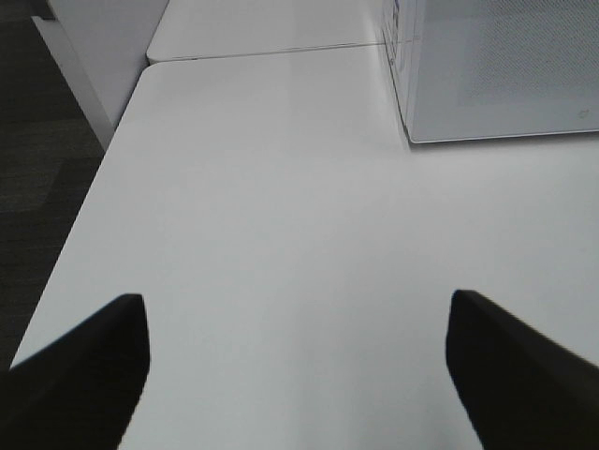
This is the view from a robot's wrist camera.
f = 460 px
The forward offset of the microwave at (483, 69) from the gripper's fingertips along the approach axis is 337 millimetres.
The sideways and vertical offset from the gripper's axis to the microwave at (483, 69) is 174 millimetres right and 36 millimetres up.
